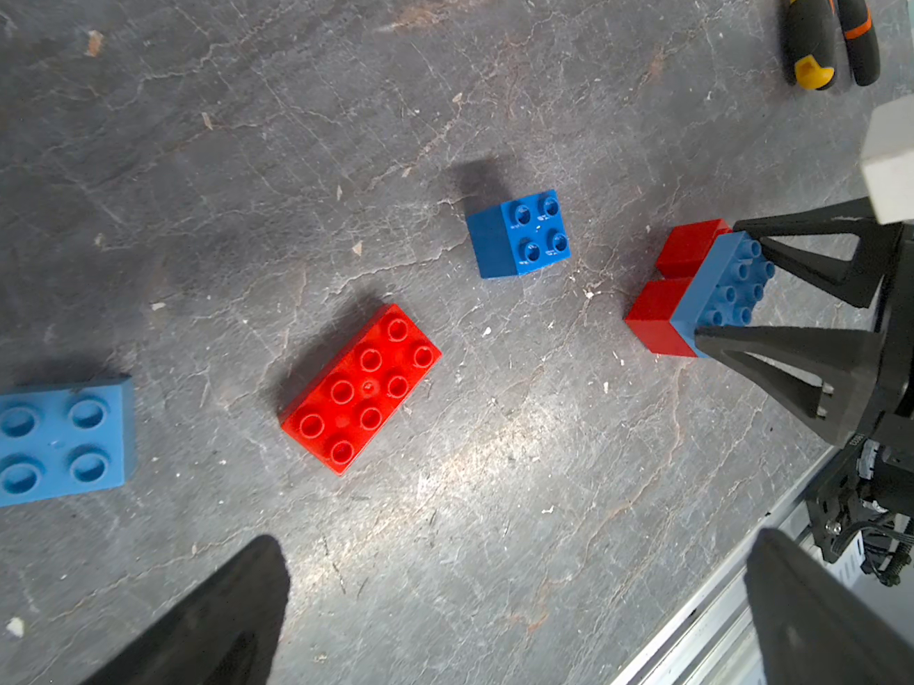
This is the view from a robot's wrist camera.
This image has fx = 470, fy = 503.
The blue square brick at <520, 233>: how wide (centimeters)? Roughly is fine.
My estimate is 3 centimetres.
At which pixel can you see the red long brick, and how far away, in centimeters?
<362, 388>, 20 centimetres
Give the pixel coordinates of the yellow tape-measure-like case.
I can't tell, because I don't see any yellow tape-measure-like case.
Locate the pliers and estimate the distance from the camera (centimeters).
<851, 35>, 43 centimetres
